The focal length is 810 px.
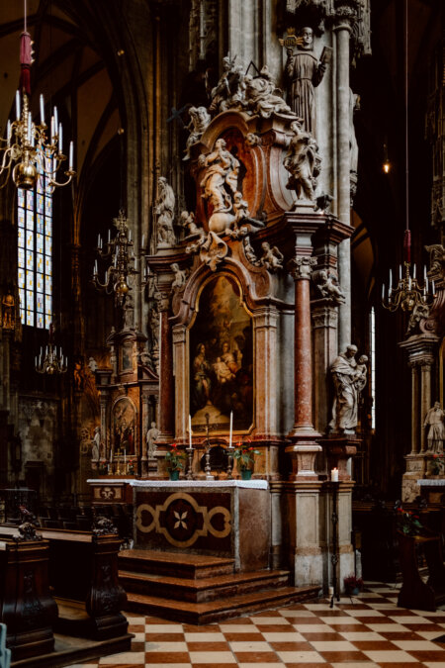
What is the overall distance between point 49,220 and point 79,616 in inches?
983

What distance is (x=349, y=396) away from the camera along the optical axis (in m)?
9.96

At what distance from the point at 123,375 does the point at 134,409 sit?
2.99 feet

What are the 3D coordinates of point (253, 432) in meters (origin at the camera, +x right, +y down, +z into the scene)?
(0.39, 1.24, 10.21)

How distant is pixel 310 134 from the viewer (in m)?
10.8

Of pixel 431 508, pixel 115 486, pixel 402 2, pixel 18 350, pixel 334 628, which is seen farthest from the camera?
pixel 18 350

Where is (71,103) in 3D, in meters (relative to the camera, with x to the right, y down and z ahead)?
(-5.19, -7.93, 28.05)

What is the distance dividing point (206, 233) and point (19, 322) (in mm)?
15940

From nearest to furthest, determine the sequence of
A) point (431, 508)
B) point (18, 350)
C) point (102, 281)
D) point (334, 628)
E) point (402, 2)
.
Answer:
point (334, 628), point (431, 508), point (402, 2), point (18, 350), point (102, 281)

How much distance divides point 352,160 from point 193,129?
7.85 ft

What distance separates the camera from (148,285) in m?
18.2

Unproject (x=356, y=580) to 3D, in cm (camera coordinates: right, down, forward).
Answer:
(157, 289, 955)

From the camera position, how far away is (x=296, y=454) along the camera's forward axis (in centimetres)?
974

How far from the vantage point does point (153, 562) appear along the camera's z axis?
9.08m

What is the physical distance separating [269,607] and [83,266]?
76.6 ft

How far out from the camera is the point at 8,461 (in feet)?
85.3

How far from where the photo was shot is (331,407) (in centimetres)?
1026

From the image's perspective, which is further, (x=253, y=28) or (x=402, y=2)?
(x=402, y=2)

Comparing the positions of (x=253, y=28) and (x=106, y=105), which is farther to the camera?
(x=106, y=105)

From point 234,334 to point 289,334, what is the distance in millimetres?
731

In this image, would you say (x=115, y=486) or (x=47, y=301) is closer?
(x=115, y=486)

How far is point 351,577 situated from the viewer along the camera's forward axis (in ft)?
31.4

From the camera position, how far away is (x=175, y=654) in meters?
6.62
